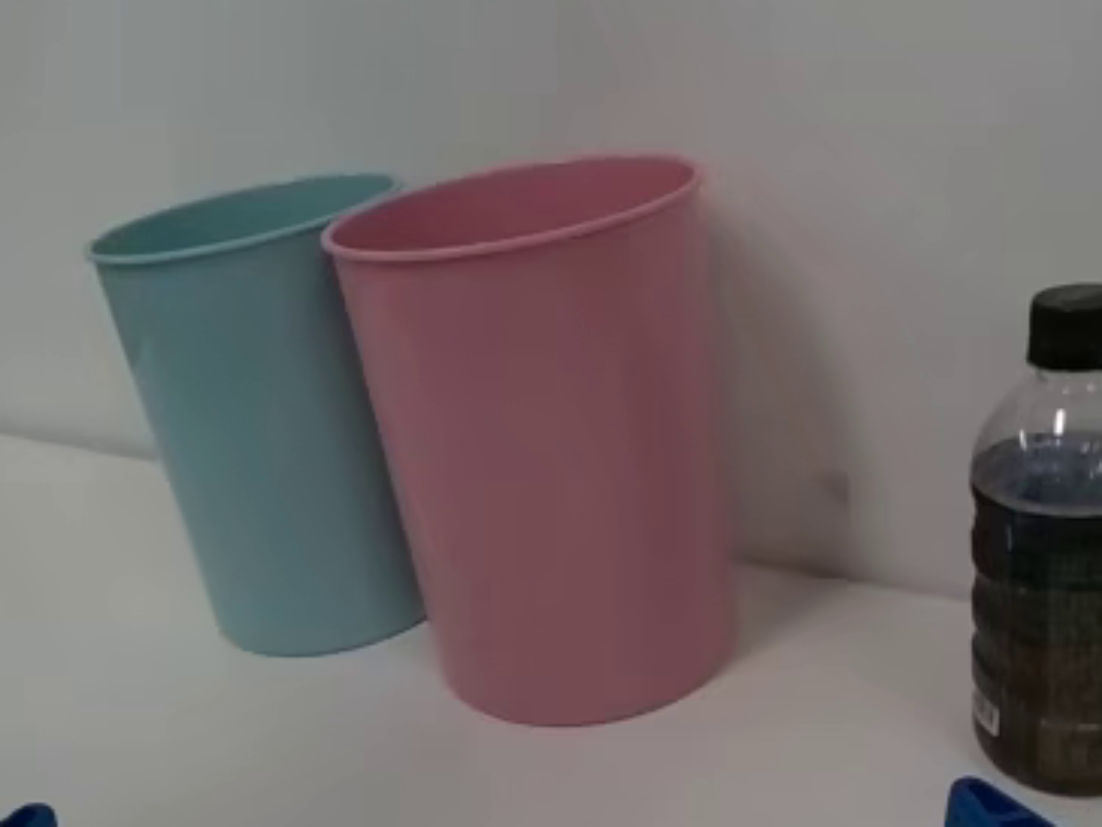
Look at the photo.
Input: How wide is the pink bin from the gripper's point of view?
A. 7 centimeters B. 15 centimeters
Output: B
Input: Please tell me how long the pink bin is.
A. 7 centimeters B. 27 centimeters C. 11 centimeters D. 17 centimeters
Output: B
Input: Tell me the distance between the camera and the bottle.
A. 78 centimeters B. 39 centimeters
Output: B
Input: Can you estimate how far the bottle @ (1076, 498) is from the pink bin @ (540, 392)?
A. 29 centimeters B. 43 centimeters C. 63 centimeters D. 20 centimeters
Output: D
